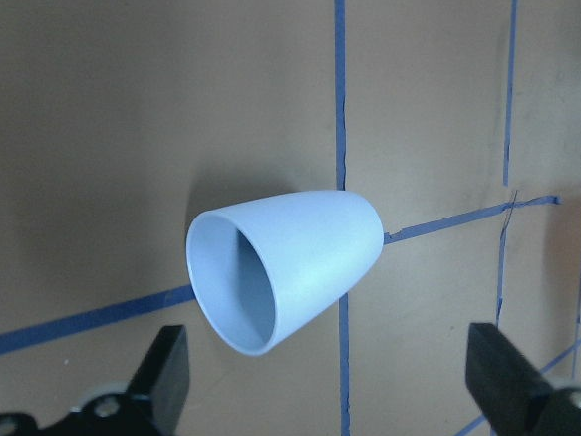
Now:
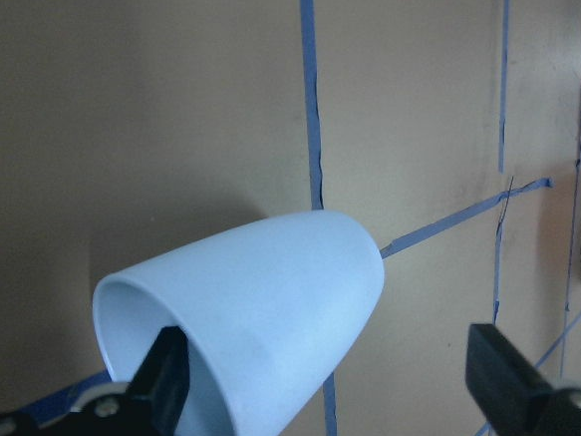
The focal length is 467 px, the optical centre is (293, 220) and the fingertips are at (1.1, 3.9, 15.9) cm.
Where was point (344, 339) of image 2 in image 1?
[347, 273]
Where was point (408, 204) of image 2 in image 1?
[416, 200]
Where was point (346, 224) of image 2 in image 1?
[360, 202]
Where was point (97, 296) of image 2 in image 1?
[192, 226]
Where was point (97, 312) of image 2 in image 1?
[190, 238]
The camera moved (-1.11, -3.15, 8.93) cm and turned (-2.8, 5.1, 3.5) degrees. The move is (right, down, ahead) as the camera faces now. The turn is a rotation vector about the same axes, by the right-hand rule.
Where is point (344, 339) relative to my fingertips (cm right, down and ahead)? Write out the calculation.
Match in image 1: (347, 273)
Lens distortion: small
With the camera's turn undone = (347, 273) rotated by (2.8, -5.1, -3.5) degrees = (307, 248)
Shift in y = 248 - 339 = -91 px
Pixels from centre = 248 - 220 = 28 px
Depth = (focal length * move down - pixels from centre * move ahead) / shift = (467 * (-3.15) - 28 * 8.93) / (-91) = (-1471.05 - 250.04) / (-91) = -1721.09 / (-91) = 18.9 cm
Right of the camera = (x - centre x) * depth / focal length = (344 - 293) * 18.9 / 467 = 2.1 cm
Down from the camera = (y - centre y) * depth / focal length = (339 - 220) * 18.9 / 467 = 4.8 cm
From the fingertips = (right, down, depth) - fingertips = (2.1, 4.8, 18.9) - (1.1, 3.9, 15.9) = (1.0, 0.9, 3.0) cm
Between the fingers? no
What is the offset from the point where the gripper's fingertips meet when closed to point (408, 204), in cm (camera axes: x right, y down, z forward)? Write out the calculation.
Match in image 1: (416, 200)
Lens distortion: small
With the camera's turn undone = (416, 200) rotated by (2.8, -5.1, -3.5) degrees = (371, 172)
Shift in x = 371 - 408 = -37 px
Pixels from centre = 371 - 293 = 78 px
Depth = (focal length * move right - pixels from centre * move ahead) / shift = (467 * (-1.11) - 78 * 8.93) / (-37) = (-518.37 - 696.54) / (-37) = -1214.91 / (-37) = 32.8 cm
Right of the camera = (x - centre x) * depth / focal length = (408 - 293) * 32.8 / 467 = 8.1 cm
Down from the camera = (y - centre y) * depth / focal length = (204 - 220) * 32.8 / 467 = -1.1 cm
From the fingertips = (right, down, depth) - fingertips = (8.1, -1.1, 32.8) - (1.1, 3.9, 15.9) = (7.0, -5.0, 16.9) cm
Between the fingers? no
